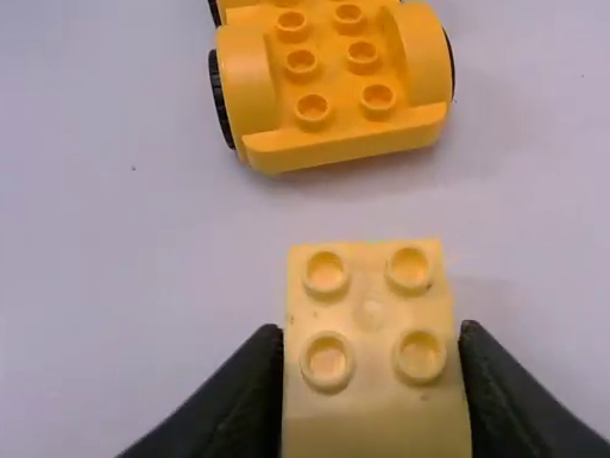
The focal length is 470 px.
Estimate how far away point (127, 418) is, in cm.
9.4
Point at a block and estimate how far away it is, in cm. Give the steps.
Pixel: (372, 365)
Edges: (284, 349), (457, 349)
Apparent size = 457 - 284 = 173 px
Real size: about 3.1 cm
Depth = focal length * real size / apparent size = 470 * 3.1 / 173 = 8.4 cm
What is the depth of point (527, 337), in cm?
10.5
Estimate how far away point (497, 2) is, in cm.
17.2
